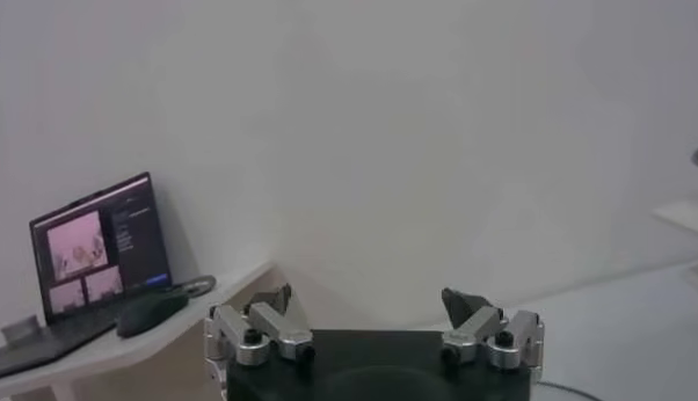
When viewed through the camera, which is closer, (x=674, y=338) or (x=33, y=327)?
(x=674, y=338)

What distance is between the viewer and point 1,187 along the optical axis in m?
0.957

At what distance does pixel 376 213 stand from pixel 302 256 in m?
0.179

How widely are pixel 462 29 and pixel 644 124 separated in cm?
32.1

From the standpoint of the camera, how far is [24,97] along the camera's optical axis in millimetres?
898

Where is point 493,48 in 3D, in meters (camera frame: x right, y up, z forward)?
(0.237, 0.250, 0.620)

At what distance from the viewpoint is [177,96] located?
0.792 meters

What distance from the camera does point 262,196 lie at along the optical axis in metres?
0.775

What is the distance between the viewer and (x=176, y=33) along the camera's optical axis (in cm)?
76.9

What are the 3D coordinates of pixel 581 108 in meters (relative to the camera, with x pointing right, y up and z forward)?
(0.371, 0.147, 0.600)

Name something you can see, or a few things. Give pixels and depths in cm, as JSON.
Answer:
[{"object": "wall", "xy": [445, 125], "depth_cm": 66.0}]

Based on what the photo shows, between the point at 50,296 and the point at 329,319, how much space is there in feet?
2.179

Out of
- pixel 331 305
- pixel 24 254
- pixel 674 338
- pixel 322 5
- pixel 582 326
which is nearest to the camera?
pixel 674 338

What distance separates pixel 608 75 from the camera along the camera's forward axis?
0.583 m

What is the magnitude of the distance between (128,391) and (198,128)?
2.196 feet

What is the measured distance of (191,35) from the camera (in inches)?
29.98

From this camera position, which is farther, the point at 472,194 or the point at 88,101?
the point at 88,101

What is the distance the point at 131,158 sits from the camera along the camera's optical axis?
84.7 centimetres
